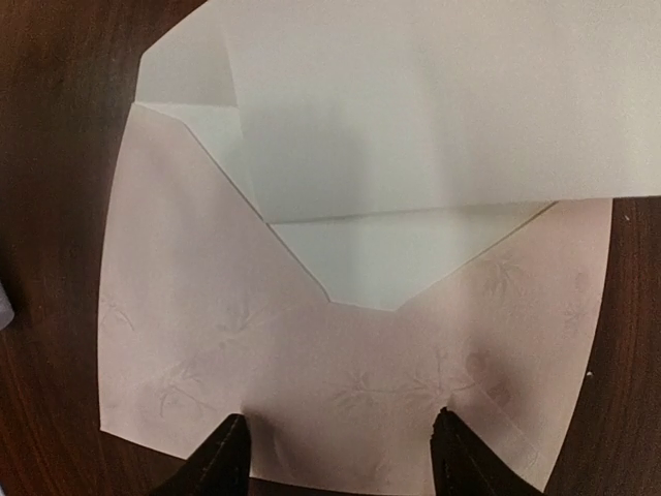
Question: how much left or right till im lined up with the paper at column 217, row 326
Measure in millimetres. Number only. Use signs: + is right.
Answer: -35

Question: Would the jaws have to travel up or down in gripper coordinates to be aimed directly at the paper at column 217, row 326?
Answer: up

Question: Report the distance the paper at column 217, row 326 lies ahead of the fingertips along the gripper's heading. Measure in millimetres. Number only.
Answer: 14

